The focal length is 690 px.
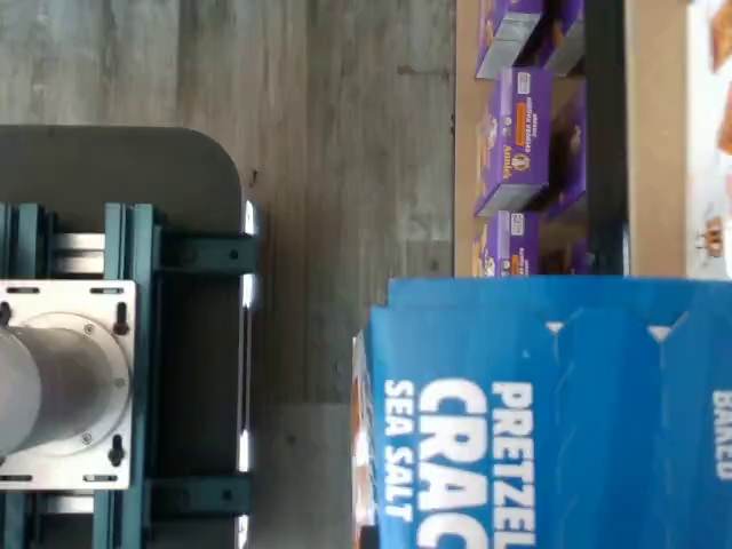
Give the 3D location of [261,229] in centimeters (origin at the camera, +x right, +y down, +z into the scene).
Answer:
(-17.4, -8.8, 104.7)

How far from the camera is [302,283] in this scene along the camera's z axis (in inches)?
40.95

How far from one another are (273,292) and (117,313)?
411 millimetres

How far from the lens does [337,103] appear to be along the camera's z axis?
1.07 meters

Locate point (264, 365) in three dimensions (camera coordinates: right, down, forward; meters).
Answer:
(-0.165, 0.117, 1.026)

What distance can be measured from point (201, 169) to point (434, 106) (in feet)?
1.57

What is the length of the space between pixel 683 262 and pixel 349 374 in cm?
74.1

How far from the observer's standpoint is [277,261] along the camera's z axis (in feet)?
3.42

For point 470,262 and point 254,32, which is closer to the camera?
point 470,262

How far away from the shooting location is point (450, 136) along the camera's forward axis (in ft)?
3.51

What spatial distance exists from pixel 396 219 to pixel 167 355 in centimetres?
46.7

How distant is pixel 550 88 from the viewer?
799mm

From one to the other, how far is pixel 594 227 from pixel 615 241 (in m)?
0.03

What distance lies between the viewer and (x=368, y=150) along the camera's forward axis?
1.06 m

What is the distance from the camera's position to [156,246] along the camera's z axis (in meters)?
0.65

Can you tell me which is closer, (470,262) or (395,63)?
(470,262)

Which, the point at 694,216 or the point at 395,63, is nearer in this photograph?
the point at 694,216

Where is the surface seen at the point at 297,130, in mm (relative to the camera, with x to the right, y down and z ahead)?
(-120, -241, 1065)

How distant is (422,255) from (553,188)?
225 mm

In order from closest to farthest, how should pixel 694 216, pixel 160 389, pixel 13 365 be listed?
pixel 694 216 < pixel 13 365 < pixel 160 389

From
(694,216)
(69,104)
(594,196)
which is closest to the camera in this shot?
(694,216)

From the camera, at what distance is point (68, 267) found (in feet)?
2.26

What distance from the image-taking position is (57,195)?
70.5 cm
